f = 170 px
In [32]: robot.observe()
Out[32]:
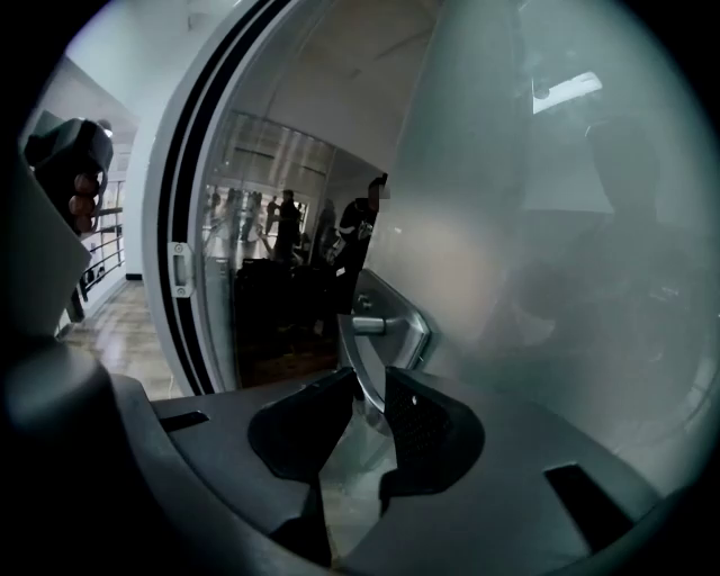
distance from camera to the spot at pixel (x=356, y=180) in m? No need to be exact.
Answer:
Estimated at 2.8 meters.
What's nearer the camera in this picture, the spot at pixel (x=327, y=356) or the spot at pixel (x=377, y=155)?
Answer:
It's the spot at pixel (x=327, y=356).
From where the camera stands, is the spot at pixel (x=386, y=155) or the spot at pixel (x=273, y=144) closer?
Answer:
The spot at pixel (x=273, y=144), it seems.
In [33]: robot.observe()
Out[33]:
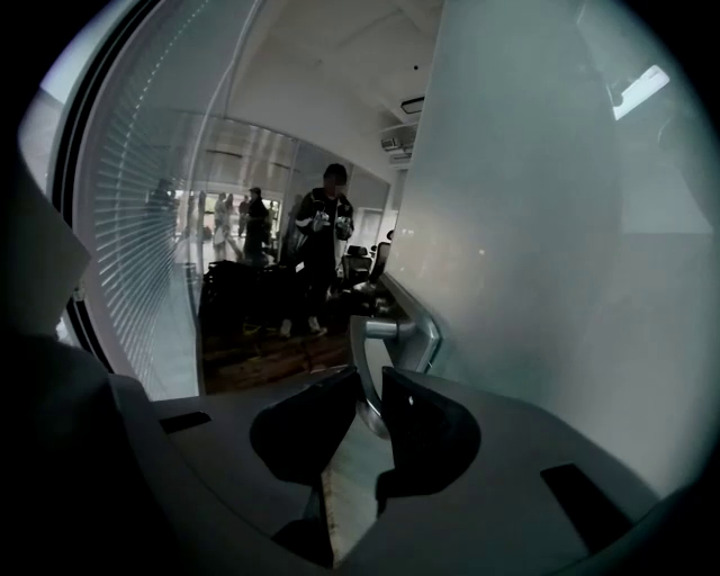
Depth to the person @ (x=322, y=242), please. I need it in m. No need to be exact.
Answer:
I'd estimate 1.4 meters.
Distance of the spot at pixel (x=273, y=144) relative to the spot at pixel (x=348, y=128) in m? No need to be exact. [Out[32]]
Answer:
Close to 1.2 meters.
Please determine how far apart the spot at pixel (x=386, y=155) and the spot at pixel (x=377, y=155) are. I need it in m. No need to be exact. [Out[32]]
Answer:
Somewhere around 0.2 meters.
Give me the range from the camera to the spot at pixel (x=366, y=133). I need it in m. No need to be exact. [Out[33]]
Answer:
Roughly 2.7 meters from the viewpoint.
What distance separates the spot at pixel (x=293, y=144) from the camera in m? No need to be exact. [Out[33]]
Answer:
Somewhere near 2.1 meters.
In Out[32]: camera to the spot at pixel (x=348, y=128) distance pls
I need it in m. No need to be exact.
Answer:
2.2 meters or so.
